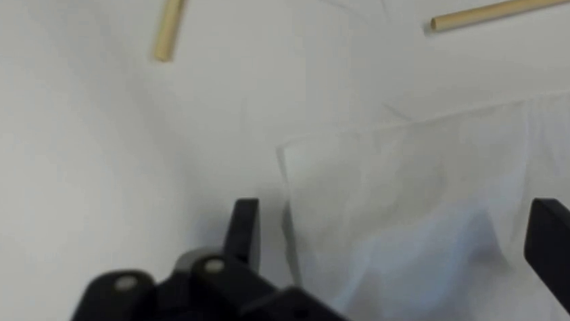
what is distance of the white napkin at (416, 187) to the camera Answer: 0.179 meters.
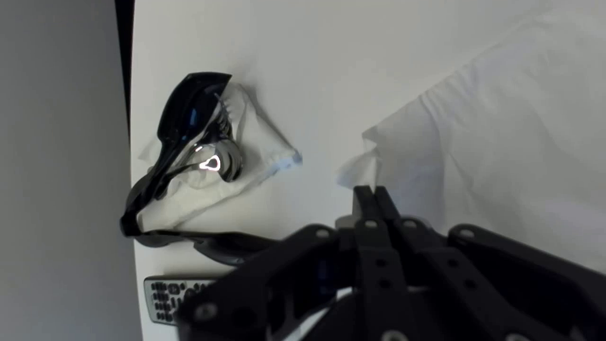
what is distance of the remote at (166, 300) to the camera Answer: 0.375 meters.
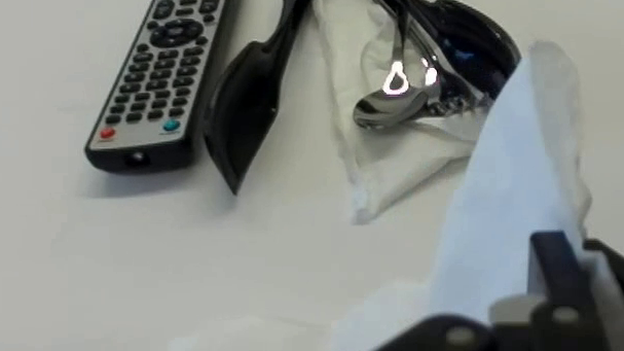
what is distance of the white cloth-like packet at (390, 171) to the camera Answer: 0.347 meters.
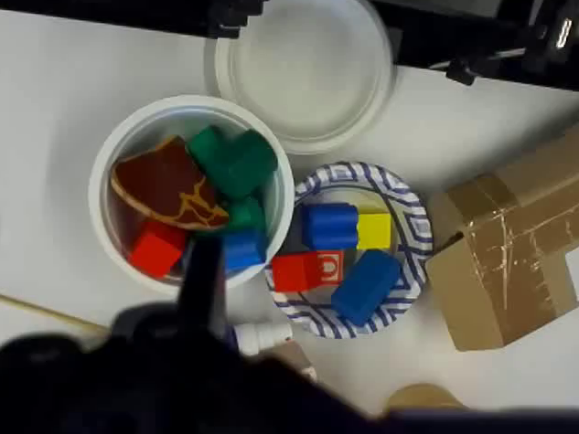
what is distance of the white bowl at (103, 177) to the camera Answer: 0.510 meters.
